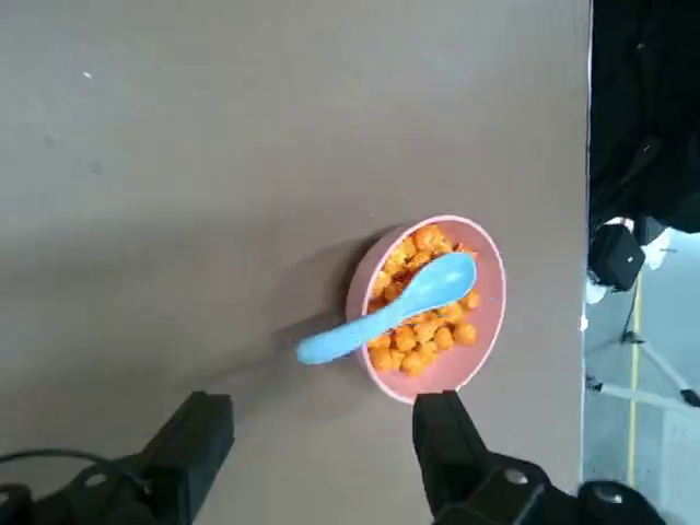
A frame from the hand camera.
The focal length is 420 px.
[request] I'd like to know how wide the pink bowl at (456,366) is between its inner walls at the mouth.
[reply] 5 inches
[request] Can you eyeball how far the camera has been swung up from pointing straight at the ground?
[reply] 35 degrees
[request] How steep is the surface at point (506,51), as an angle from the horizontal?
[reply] 0 degrees
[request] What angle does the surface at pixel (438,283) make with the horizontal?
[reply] 8 degrees
